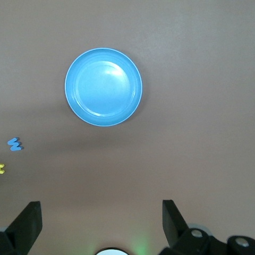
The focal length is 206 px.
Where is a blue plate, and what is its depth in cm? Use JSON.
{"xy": [103, 87], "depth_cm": 54.0}
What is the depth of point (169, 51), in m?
0.514
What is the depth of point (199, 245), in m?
0.095
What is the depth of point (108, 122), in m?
0.551
